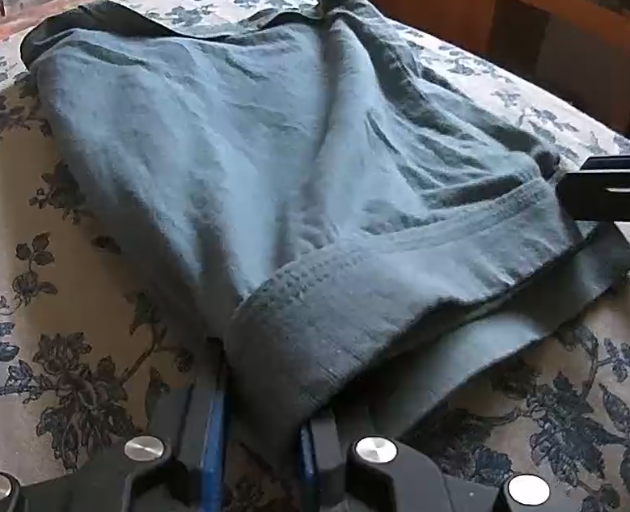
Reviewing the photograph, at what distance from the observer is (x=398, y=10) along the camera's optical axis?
1.370 metres

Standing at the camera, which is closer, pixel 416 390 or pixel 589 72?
pixel 416 390

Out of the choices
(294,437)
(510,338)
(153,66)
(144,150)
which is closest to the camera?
(294,437)

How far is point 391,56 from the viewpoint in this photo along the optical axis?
9.88 inches

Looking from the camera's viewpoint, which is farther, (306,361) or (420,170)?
(420,170)

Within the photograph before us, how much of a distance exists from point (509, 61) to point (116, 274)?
146.2 cm

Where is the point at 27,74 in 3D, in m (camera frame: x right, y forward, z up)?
(-0.193, 0.284, 0.123)

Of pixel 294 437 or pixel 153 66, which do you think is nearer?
pixel 294 437

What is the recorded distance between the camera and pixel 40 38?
0.257 metres

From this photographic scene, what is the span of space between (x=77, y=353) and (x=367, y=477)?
0.386ft

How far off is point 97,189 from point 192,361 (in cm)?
7.2

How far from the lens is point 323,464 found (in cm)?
7.7

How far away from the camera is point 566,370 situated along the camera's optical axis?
0.156 m

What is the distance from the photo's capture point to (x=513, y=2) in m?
1.192

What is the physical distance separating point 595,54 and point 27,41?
1540mm

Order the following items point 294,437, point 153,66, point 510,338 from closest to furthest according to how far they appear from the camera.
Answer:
point 294,437, point 510,338, point 153,66

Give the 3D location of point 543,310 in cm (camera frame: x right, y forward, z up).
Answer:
(8.0, 16.3, -1.9)

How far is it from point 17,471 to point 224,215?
10.3cm

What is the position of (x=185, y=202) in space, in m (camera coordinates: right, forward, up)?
(-0.041, 0.157, 0.017)

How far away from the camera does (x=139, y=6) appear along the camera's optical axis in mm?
357

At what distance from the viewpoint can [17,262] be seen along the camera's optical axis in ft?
0.579

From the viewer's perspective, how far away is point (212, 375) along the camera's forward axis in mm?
100

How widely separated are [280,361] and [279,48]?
211 millimetres
